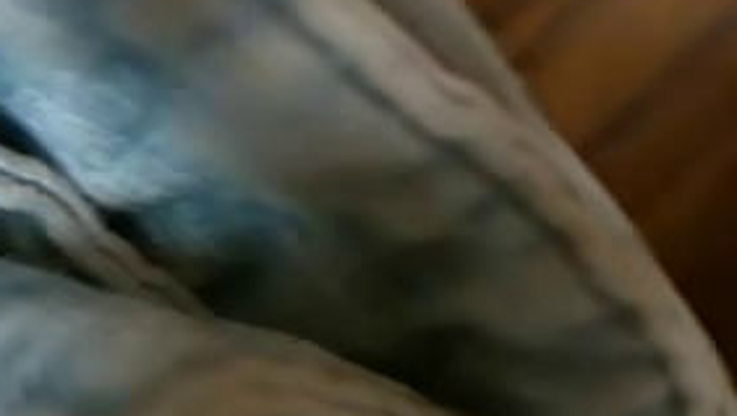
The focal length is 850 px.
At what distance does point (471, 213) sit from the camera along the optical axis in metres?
0.07

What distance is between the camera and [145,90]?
0.08m

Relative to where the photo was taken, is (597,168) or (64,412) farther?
(597,168)

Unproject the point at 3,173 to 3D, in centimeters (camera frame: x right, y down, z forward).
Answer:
(-3.0, -0.2, 8.1)

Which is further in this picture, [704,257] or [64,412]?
[704,257]

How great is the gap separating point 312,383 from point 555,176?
27mm

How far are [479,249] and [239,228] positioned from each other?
21 millimetres

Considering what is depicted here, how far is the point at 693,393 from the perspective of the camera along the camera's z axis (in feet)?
0.23

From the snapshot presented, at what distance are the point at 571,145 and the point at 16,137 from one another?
49mm

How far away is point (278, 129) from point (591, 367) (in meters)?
0.03

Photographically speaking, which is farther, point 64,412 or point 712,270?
point 712,270

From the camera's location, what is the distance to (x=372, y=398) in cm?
7.2

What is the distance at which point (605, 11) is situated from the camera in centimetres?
7.9

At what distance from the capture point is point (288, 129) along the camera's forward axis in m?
0.07

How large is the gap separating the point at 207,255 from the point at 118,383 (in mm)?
19

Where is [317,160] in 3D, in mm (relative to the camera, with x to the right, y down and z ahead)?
(-4, -4, 76)

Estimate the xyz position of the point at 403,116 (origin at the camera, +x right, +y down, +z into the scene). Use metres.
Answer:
(0.003, -0.007, 0.073)

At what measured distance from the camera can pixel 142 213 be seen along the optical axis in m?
0.08

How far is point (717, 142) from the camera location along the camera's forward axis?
0.261 feet

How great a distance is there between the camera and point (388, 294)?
78 mm
